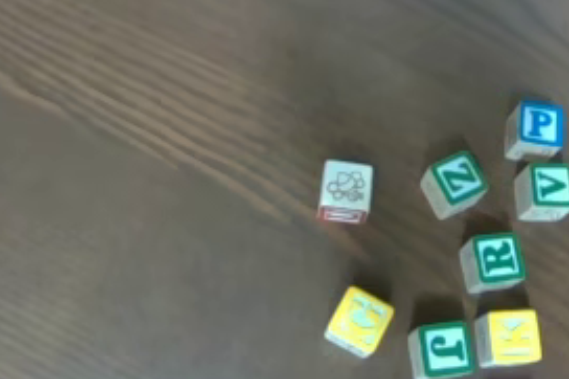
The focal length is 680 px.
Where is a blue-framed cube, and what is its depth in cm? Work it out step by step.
Location: (536, 124)
Edges: (507, 129), (563, 129)
Span in pixels = 563 − 507 = 56 px
Actual span ≈ 3.7 cm
Distance from the camera = focal length × actual span / span in pixels = 680 × 3.7 / 56 = 44.9 cm
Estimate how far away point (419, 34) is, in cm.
50.0
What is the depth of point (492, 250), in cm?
42.0
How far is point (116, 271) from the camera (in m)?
0.415
